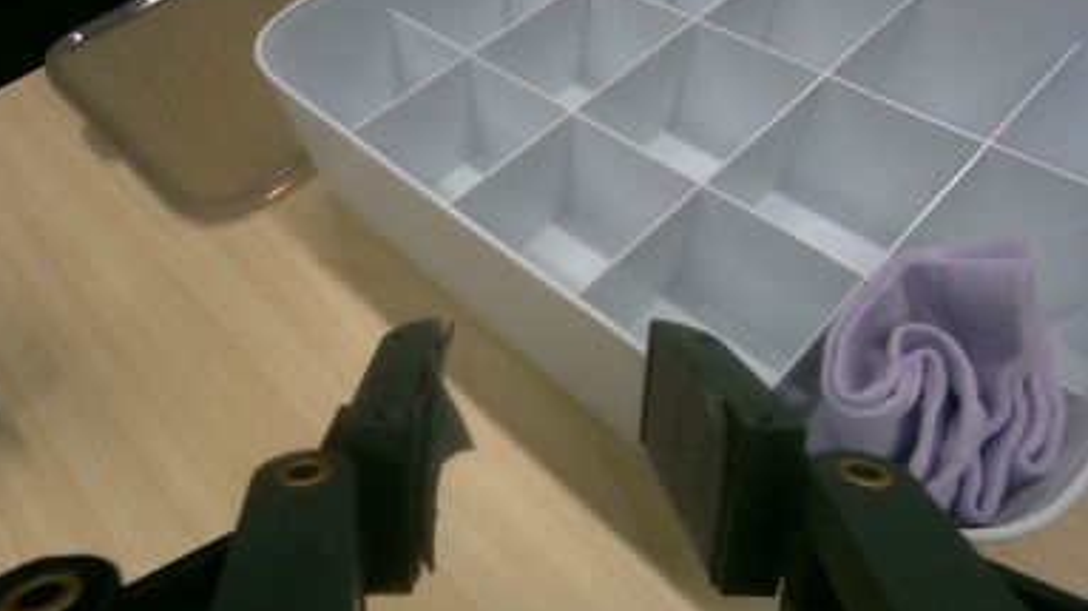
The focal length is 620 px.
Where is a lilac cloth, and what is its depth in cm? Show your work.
Location: (941, 399)
Endpoints: (822, 382), (1055, 382)
Size in the image = 1055 - 822 = 233 px
Actual size: about 5.7 cm
Depth = focal length * actual size / size in the image = 620 * 5.7 / 233 = 15.2 cm
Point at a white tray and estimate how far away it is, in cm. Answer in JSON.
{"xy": [640, 152], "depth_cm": 23.1}
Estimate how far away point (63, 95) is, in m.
0.386
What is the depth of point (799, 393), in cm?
18.6
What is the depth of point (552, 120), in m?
0.258
